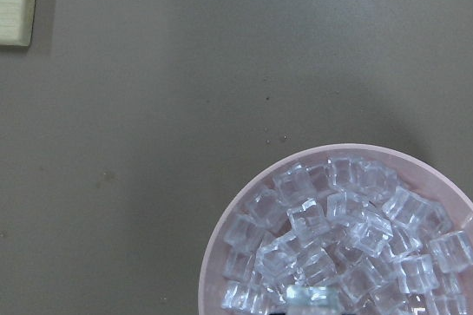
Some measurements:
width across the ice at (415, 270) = 2.6 centimetres
